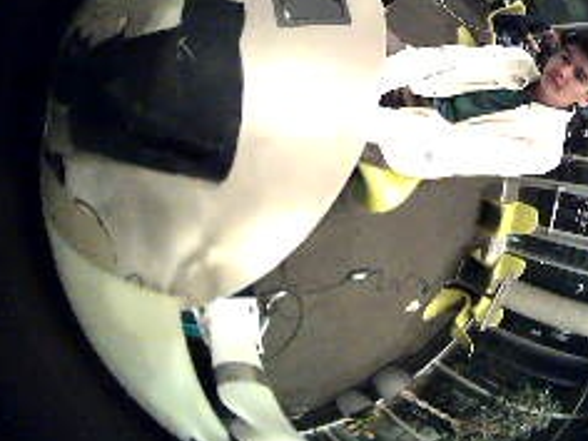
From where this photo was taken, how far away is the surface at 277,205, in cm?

It's roughly 29.4cm from the lens.

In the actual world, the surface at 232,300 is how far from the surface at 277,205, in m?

Around 0.239m, point to point.

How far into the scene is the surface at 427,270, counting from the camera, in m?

1.667m from the camera.

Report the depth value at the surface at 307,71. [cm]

The depth is 22.6cm.

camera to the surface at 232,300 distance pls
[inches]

Close to 15.8in.

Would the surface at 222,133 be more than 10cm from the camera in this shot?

Yes

